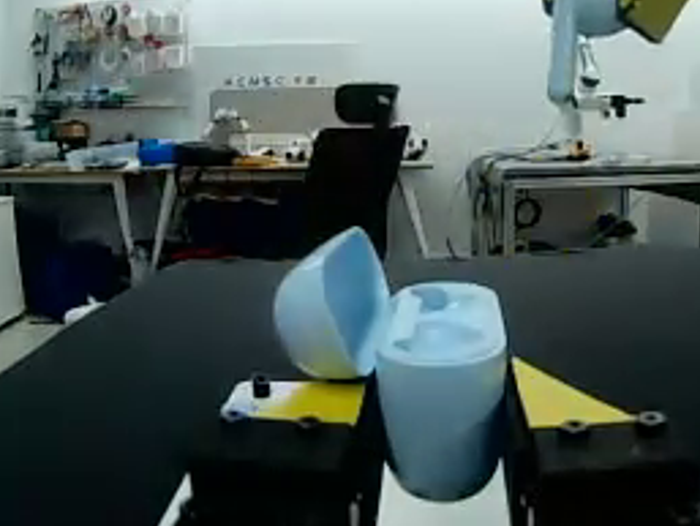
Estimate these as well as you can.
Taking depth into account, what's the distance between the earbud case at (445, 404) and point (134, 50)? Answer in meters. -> My estimate is 3.44 meters.
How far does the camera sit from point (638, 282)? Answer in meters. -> Close to 0.55 meters.
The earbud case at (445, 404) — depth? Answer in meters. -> Roughly 0.09 meters from the viewpoint.
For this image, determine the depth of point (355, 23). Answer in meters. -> About 2.90 meters.
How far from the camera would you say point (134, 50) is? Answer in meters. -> Depth: 3.04 meters.
